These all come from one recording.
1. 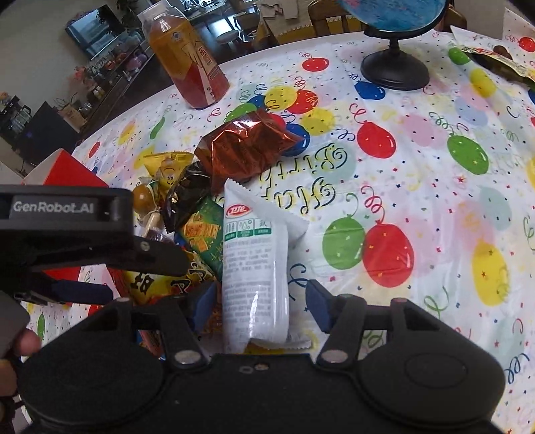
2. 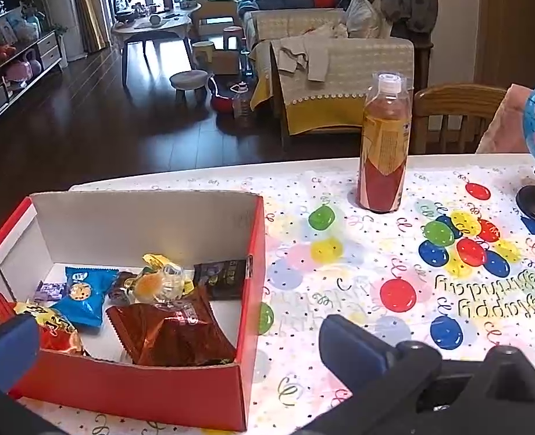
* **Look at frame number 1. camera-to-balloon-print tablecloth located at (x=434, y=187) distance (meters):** 0.176
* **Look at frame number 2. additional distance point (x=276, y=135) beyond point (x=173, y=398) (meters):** 2.154
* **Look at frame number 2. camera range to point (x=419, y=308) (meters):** 0.456
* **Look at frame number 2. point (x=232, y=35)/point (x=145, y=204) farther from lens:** point (x=232, y=35)
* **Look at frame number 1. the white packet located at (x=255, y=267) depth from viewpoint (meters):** 0.142
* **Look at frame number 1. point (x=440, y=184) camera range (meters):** 0.175
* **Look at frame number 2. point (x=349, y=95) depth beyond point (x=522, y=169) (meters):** 1.386
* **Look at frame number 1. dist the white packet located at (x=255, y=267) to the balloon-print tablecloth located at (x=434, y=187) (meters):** 0.167
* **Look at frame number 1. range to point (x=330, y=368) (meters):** 0.053
